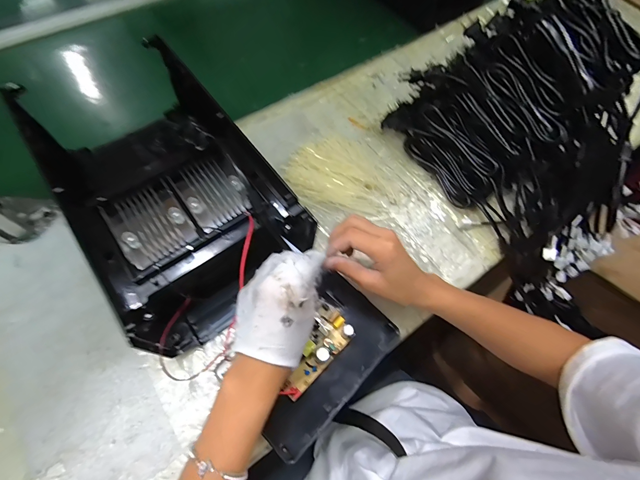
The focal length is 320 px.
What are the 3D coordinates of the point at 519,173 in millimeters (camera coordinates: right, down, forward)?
(290, -97, 477)

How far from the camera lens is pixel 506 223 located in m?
0.472

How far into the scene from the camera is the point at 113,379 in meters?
0.356

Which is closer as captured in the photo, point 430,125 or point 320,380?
point 320,380

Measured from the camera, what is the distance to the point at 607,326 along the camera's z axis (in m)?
0.853

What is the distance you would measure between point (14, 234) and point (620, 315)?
3.985 feet

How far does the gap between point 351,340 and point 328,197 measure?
0.674 feet

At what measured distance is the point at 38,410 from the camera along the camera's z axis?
0.334 metres

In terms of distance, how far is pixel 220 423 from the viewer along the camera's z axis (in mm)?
271

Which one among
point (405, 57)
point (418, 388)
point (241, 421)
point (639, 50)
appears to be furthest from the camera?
point (405, 57)

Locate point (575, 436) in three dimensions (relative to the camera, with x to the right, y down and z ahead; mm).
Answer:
(275, 213, 363)

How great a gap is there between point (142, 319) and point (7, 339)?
7.96 inches

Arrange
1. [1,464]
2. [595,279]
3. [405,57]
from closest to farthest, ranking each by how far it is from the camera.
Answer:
1. [1,464]
2. [405,57]
3. [595,279]

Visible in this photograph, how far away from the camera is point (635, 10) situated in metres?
0.778

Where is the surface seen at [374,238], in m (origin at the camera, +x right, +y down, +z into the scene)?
(0.055, -0.001, 0.330)

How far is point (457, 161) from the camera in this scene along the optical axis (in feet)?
1.595

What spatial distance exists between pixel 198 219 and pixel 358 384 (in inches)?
10.12

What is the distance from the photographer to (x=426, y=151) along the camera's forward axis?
0.511 meters

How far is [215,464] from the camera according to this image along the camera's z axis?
0.847 feet

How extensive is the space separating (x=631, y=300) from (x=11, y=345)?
1.153 metres

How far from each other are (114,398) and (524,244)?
571 mm

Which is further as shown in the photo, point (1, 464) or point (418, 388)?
point (418, 388)
